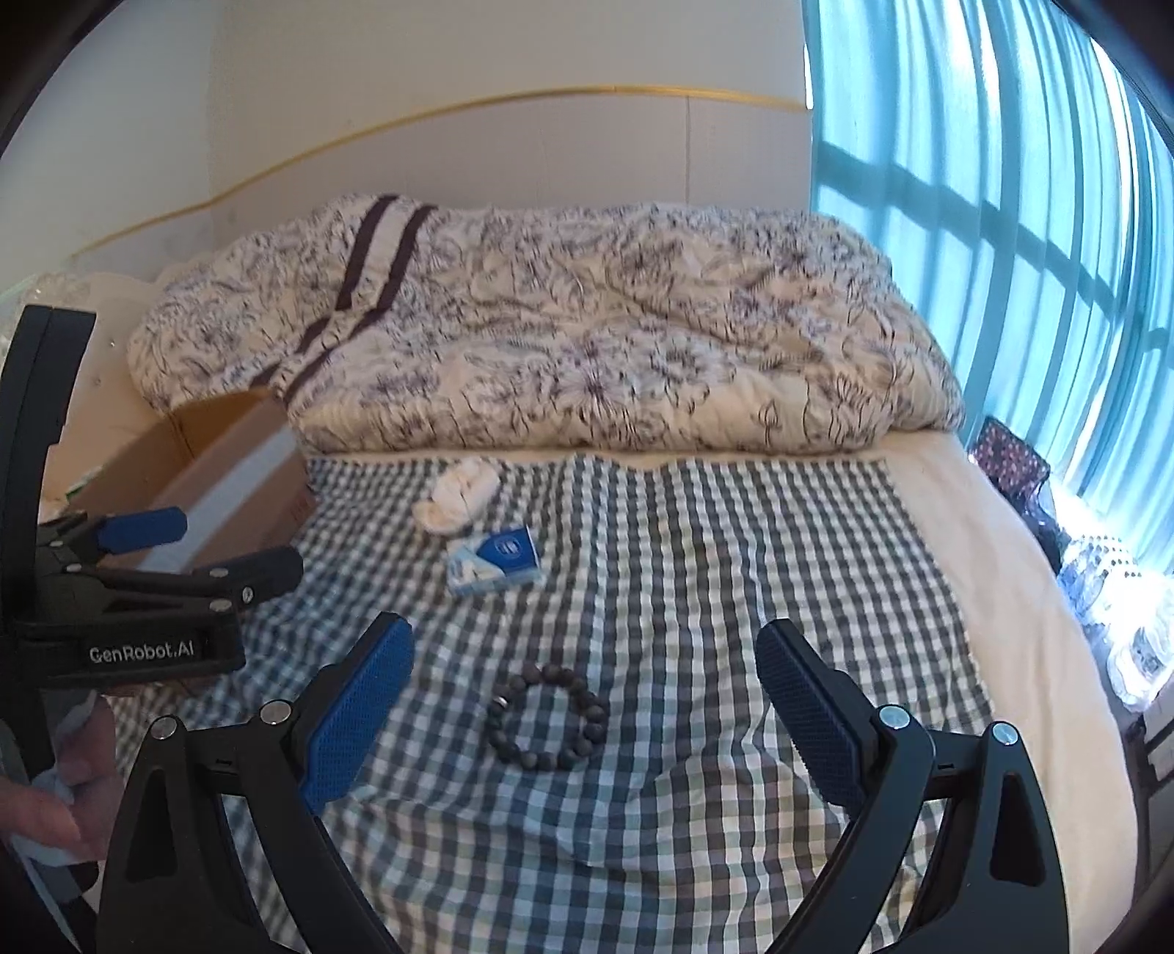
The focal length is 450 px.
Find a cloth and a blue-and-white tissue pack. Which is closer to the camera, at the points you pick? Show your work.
Cloth: pixel (695, 833), depth ≈ 18.7 cm
Blue-and-white tissue pack: pixel (486, 561), depth ≈ 33.8 cm
Comparison: 18.7 < 33.8
Closer: cloth
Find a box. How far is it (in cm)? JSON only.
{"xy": [226, 459], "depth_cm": 29.3}
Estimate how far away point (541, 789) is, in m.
0.213
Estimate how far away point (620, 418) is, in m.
0.463
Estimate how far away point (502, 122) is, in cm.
86.5
